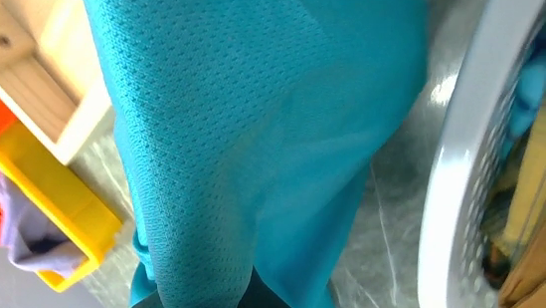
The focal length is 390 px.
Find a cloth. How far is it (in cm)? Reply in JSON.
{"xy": [39, 247], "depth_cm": 45.4}
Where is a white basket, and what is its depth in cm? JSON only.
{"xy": [454, 292], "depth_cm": 17.6}
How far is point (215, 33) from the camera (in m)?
0.07
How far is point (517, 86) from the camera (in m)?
0.14
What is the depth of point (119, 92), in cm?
6.8
